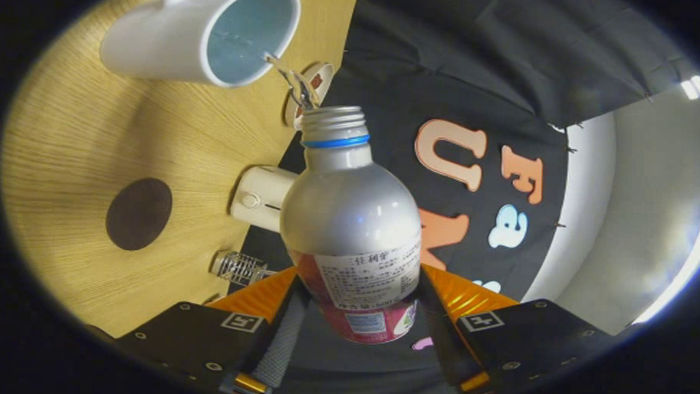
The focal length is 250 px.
Please tell me the depth of the point at (297, 195) as seen from the camera.
0.104 m.
Please tell me whether the bottle at pixel (350, 216) or the point at (455, 25) is farther from the camera.
The point at (455, 25).
Which is the far one, the point at (214, 144) or the point at (522, 57)?
The point at (522, 57).
Let me know the depth of the point at (461, 7).
0.480 m.
i need the depth for the point at (406, 142)
0.825 m.
Quick one: depth of the point at (387, 195)?
0.100 m.
